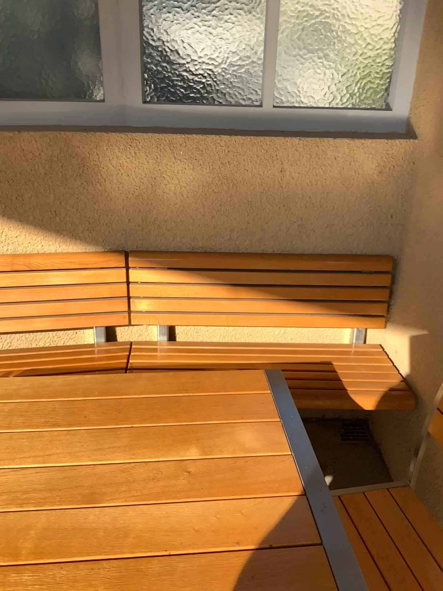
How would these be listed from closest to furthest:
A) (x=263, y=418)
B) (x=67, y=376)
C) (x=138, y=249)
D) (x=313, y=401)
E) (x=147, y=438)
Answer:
1. (x=147, y=438)
2. (x=263, y=418)
3. (x=67, y=376)
4. (x=313, y=401)
5. (x=138, y=249)

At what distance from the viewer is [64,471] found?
1003 millimetres

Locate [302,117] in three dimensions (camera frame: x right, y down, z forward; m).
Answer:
(0.32, -0.70, 1.95)

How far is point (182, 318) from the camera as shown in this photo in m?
2.05

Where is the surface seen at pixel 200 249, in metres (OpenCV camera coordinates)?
(-0.09, -0.18, 2.01)

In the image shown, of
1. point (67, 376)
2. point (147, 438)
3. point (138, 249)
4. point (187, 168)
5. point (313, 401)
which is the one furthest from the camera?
point (138, 249)

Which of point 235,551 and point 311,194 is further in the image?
point 311,194

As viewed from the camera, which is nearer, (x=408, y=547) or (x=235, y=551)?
(x=235, y=551)

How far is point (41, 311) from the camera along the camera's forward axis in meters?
1.96

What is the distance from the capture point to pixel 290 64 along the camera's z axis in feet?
6.25

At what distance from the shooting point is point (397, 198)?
1.94m

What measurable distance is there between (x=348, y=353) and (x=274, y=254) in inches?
20.3

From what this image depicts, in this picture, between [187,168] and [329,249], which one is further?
[329,249]

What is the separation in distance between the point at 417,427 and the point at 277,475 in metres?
0.95

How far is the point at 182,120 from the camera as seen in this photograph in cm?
193

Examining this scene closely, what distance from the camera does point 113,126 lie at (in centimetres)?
189

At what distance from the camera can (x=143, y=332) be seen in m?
2.08

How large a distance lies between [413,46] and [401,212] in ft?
2.00

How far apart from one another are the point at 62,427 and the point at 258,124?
1346 millimetres

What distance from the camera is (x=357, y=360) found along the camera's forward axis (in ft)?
6.58

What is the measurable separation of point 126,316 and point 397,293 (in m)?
1.11

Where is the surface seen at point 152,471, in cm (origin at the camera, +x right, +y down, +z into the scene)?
(-14, 36, 101)

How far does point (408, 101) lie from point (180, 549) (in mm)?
1731
